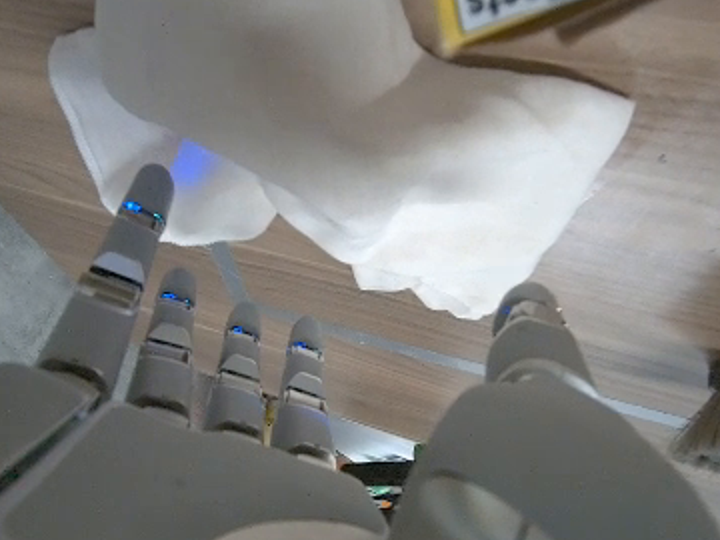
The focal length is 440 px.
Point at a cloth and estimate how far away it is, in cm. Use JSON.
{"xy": [425, 161], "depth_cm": 15.6}
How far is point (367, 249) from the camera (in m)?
0.21
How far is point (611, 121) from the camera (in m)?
0.16
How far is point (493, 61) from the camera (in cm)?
16.5
